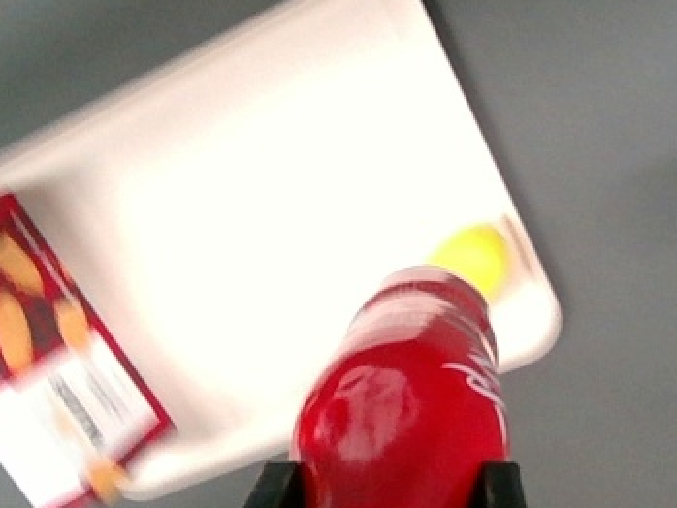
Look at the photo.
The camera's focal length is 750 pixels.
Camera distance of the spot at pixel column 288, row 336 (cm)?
51.0
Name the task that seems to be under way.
Moving a bottle into or out of a tray
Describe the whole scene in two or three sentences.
A gripper holds a red bottle over a white tray on a grey surface. A round yellow object sits in a corner of the tray, partly hidden by the bottle. At the left is a red and white package with pictures of golden-brown pieces on it.
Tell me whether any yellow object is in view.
Yes, there is one.
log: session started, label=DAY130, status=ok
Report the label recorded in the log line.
DAY130
